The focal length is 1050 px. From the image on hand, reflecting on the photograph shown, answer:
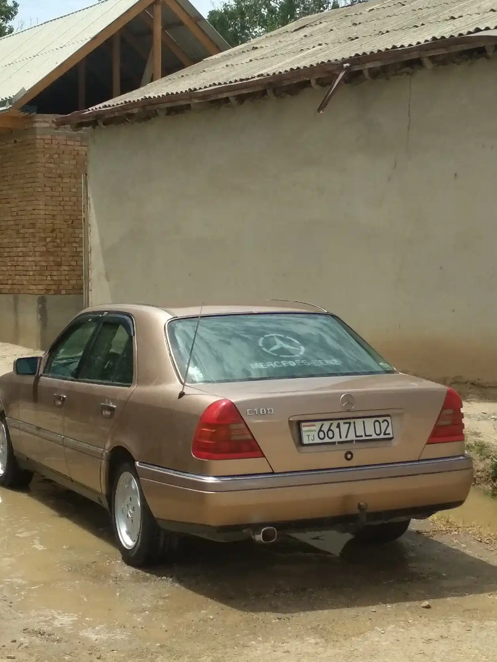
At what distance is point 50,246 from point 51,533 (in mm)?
11559

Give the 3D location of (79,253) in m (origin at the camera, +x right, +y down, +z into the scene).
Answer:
(-2.88, -1.32, 17.80)

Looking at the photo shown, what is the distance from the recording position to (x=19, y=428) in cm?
723

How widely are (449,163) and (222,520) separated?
621 cm

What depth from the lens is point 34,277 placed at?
1749cm

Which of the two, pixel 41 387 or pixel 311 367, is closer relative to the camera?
pixel 311 367

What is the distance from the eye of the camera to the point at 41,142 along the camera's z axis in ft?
56.5

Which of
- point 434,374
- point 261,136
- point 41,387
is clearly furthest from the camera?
point 261,136

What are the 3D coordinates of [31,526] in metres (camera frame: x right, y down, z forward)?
(-1.37, 1.24, 6.60)

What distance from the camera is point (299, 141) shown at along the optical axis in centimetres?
1183

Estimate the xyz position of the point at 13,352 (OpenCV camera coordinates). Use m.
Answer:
(-3.91, 0.36, 17.29)

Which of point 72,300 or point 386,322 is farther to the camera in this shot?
point 72,300

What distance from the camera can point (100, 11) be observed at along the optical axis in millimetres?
19036

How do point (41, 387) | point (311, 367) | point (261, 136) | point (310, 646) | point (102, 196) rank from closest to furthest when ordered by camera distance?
point (310, 646), point (311, 367), point (41, 387), point (261, 136), point (102, 196)

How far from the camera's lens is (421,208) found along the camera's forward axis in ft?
33.9

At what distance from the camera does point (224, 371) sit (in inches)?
209

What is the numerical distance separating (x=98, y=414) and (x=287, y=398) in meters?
1.37

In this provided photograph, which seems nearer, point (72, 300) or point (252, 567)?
point (252, 567)

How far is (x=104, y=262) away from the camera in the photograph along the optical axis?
1539cm

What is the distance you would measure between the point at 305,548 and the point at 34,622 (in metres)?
1.78

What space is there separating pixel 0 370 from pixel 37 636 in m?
11.1

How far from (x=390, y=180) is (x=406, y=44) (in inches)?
53.2

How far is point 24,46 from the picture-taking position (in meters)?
20.8
